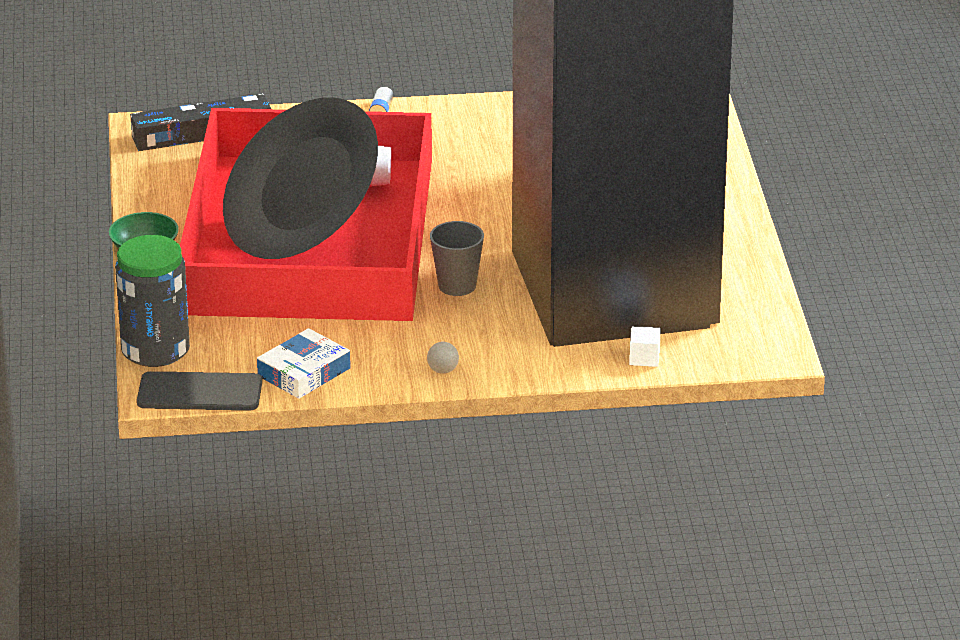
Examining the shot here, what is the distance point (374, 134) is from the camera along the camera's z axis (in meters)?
4.447

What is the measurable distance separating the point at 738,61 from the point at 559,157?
7.087 ft

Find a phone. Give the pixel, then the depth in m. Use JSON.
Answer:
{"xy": [199, 390], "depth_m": 4.254}

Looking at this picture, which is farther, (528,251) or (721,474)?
(721,474)

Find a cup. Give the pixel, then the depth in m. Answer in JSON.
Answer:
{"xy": [457, 256], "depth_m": 4.402}

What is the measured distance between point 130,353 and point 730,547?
115.6cm

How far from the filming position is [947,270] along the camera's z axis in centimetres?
571.3

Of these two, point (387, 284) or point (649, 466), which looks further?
point (649, 466)

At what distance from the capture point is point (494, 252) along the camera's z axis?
4533 mm

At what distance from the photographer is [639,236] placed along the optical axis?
168.61 inches

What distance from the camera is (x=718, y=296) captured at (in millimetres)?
4363

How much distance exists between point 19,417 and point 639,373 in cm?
140.8

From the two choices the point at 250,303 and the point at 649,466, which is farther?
the point at 649,466

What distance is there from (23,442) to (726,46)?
1605 mm

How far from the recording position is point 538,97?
166.90 inches

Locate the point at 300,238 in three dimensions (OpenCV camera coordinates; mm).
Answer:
(-231, -105, 4440)

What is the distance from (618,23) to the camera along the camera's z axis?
411.0cm

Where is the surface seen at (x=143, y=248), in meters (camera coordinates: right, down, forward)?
(-0.416, -0.088, 4.266)

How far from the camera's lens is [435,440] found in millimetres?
5312
